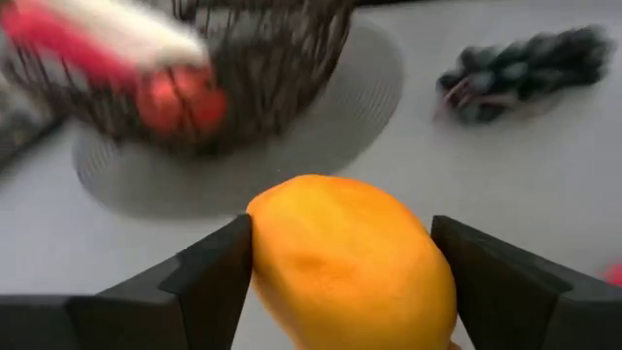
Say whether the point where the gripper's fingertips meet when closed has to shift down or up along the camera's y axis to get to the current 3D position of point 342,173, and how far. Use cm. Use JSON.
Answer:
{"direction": "up", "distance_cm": 2.3}

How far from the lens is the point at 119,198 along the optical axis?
11.12 inches

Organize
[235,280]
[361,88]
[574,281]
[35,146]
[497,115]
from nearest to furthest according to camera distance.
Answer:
[574,281], [235,280], [497,115], [361,88], [35,146]

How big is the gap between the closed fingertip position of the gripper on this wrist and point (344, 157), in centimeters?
15.9

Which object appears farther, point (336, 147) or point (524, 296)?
point (336, 147)

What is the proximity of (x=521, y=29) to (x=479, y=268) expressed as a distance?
36.2cm

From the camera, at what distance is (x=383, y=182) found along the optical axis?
0.792 ft

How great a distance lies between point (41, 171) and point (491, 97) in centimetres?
43.8

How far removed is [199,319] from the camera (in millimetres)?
67

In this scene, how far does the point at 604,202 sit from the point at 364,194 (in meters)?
0.195

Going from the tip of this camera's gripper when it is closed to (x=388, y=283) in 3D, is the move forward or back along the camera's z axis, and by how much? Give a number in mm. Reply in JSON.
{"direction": "back", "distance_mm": 32}

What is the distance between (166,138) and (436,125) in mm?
221

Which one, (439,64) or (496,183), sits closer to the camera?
(496,183)

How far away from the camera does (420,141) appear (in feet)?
0.856

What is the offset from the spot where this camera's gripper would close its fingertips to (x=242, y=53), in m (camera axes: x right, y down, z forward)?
(-0.054, -0.096, 0.084)

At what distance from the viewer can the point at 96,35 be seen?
0.297m

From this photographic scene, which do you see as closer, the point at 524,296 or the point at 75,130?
the point at 524,296

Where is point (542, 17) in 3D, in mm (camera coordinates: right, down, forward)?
(253, -177, 342)

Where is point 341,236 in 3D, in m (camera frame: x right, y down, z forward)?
(0.008, 0.016, 0.087)

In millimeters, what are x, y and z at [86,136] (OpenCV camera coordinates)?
(-262, -48, 359)

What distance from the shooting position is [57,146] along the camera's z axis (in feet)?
1.171

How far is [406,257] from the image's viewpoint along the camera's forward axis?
0.082 meters

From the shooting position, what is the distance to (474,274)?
0.268 ft

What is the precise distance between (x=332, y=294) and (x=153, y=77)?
177mm

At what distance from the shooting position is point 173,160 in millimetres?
302

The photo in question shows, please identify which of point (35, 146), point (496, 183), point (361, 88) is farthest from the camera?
point (35, 146)

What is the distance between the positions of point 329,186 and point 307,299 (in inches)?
1.47
